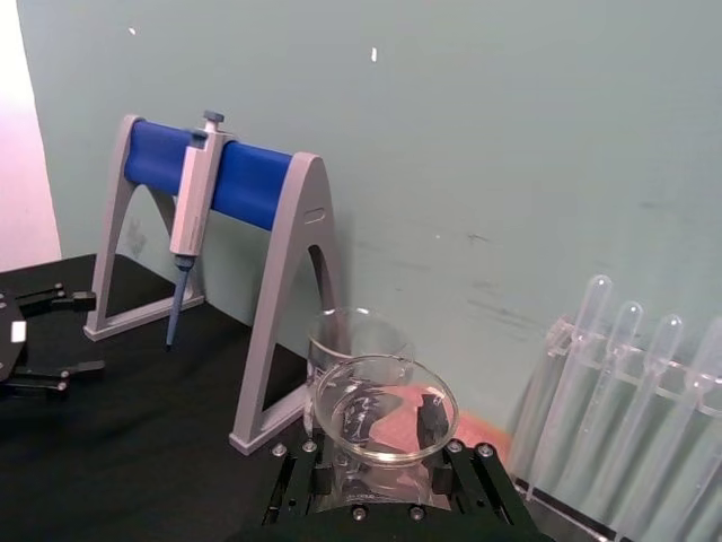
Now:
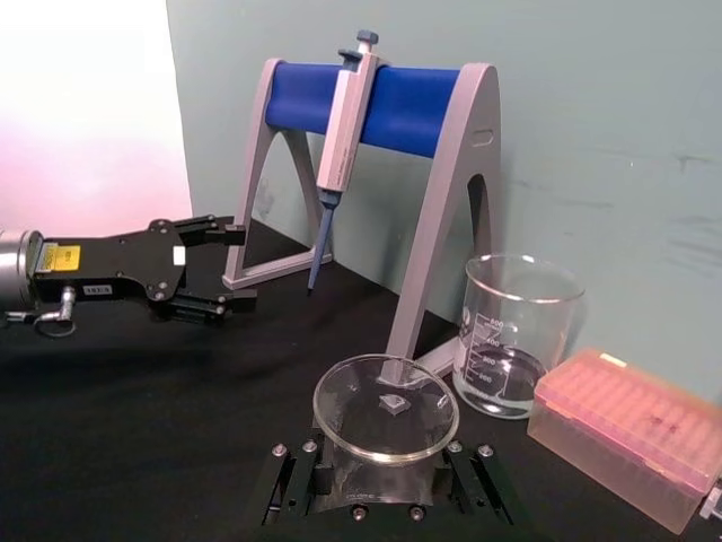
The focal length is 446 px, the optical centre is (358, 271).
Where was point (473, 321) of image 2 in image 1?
[314, 373]
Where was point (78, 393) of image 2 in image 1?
out of view
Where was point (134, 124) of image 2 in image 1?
out of view
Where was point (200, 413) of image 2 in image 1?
[47, 484]
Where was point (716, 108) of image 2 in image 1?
[489, 200]
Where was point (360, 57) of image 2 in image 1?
[206, 135]
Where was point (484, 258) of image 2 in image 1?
[327, 312]
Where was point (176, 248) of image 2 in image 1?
[15, 324]
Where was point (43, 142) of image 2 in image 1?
out of view
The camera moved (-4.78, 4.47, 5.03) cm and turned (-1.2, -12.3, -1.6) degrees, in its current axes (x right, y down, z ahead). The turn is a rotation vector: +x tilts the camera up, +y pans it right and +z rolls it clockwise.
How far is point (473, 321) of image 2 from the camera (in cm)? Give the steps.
Match in image 1: (314, 373)
Lens distortion: small
Without the rotation = (314, 373) rotated by (1.2, 12.3, 1.6) degrees = (407, 363)
Shift in x = 407 - 473 = -66 px
Pixels from centre = 407 - 358 = 49 px
Depth = (focal length · move right - pixels from centre · move ahead) / shift = (446 · (-4.78) - 49 · 5.03) / (-66) = (-2131.88 - 246.47) / (-66) = -2378.35 / (-66) = 36.0 cm
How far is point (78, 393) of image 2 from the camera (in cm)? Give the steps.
Match in image 1: out of view, so can't triangulate
Depth ≈ 37.8 cm
